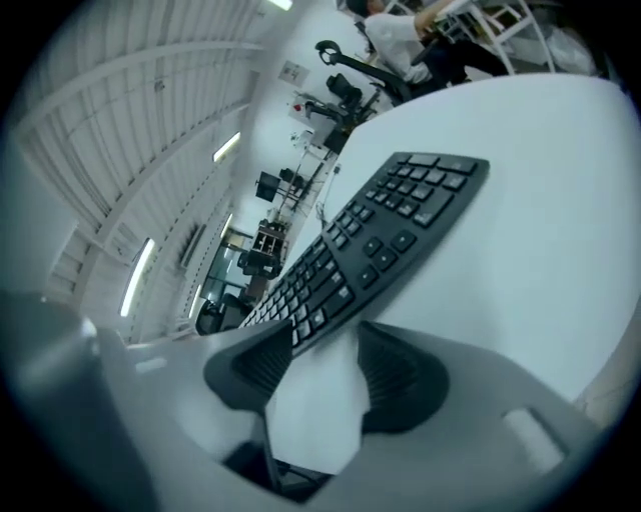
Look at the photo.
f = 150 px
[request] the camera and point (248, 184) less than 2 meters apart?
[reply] no
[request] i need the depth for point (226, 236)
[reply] 5.10 meters
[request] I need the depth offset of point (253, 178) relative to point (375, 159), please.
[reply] 4.52 meters
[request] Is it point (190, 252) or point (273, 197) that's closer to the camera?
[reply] point (190, 252)
